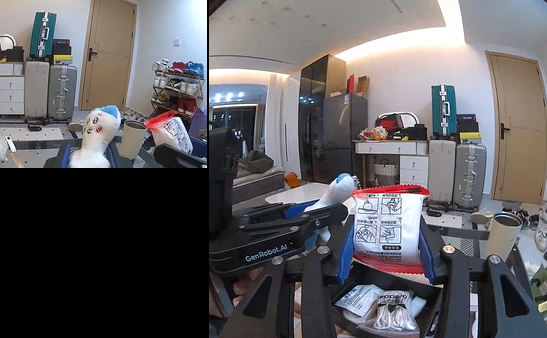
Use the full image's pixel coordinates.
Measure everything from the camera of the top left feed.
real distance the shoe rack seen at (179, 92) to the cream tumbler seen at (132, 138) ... 1.23 m
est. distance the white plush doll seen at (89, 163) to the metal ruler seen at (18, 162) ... 0.37 m
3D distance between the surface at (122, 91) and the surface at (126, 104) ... 0.28 m
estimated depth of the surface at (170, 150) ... 0.09 m
